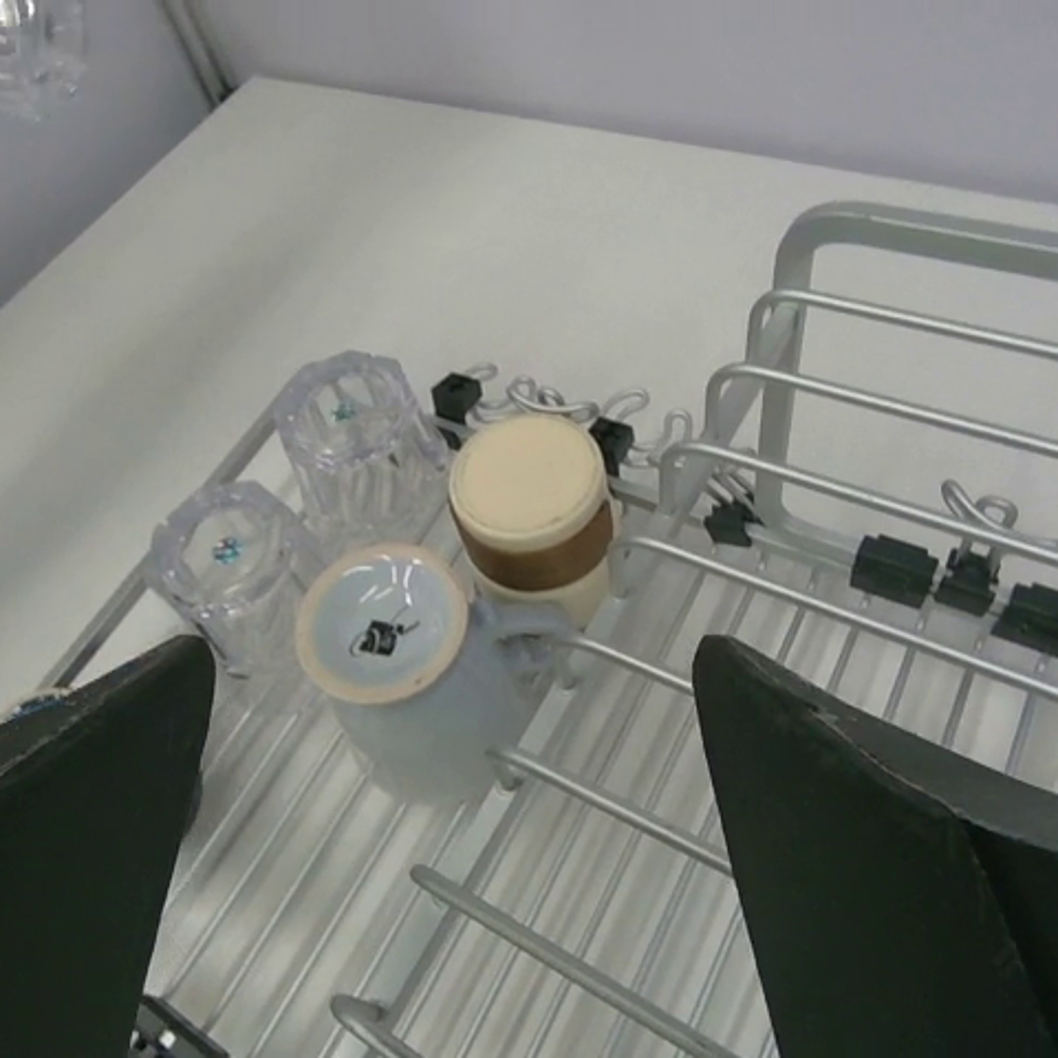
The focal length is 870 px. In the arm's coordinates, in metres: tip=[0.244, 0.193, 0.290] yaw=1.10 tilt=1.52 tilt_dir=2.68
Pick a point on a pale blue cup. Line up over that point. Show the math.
Pale blue cup: at (408, 662)
Where the gripper would land: (516, 796)
Error right in the image ≈ -0.048 m
Error up in the image ≈ 0.077 m
Image right, in the arm's axes = (cos(yaw), sin(yaw)) = (cos(1.10), sin(1.10)) = (0.454, 0.891)
Image up, in the arm's axes = (-sin(yaw), cos(yaw)) = (-0.891, 0.454)
Move = error right × image right + error up × image up = -0.048 × (0.454, 0.891) + 0.077 × (-0.891, 0.454) = (-0.090, -0.008) m
New position = tip + move = (0.244, 0.193) + (-0.090, -0.008) = (0.154, 0.185) m
Length of the move = √((-0.090)² + (-0.008)²) = 0.090 m
Lined up to begin with (within 0.02 m)? 0.090 ≥ 0.02, so no
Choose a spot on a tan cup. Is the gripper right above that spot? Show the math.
Tan cup: at (532, 508)
Where the gripper would land: (516, 796)
Error right in the image ≈ -0.001 m
Error up in the image ≈ 0.142 m
Image right, in the arm's axes = (cos(yaw), sin(yaw)) = (cos(1.10), sin(1.10)) = (0.454, 0.891)
Image up, in the arm's axes = (-sin(yaw), cos(yaw)) = (-0.891, 0.454)
Move = error right × image right + error up × image up = -0.001 × (0.454, 0.891) + 0.142 × (-0.891, 0.454) = (-0.127, 0.064) m
New position = tip + move = (0.244, 0.193) + (-0.127, 0.064) = (0.117, 0.257) m
Length of the move = √((-0.127)² + 0.064²) = 0.142 m
Lined up (within 0.02 m)? 0.142 ≥ 0.02, so no
